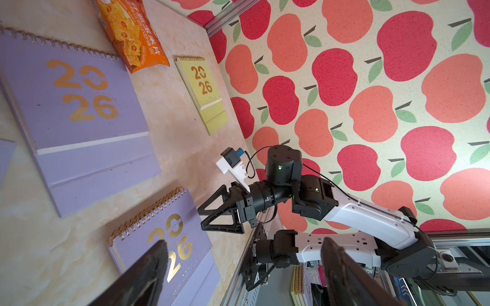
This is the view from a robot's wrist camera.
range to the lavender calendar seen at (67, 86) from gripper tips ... 31.8 centimetres
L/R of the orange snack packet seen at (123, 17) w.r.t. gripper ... left
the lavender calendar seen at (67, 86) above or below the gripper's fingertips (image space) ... above
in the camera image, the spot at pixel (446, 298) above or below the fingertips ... below
